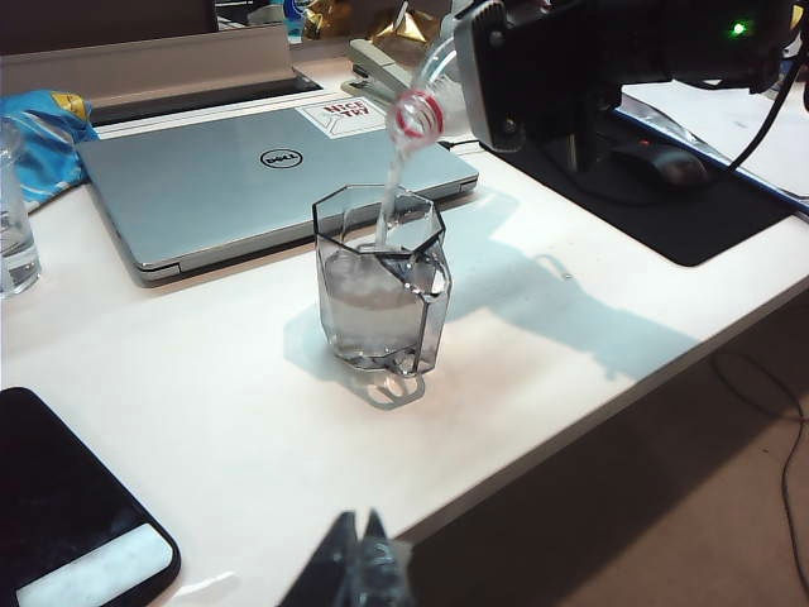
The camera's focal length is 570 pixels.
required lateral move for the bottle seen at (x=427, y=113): right
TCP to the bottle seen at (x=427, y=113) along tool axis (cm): 27.4
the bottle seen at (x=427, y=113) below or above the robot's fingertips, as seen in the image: above
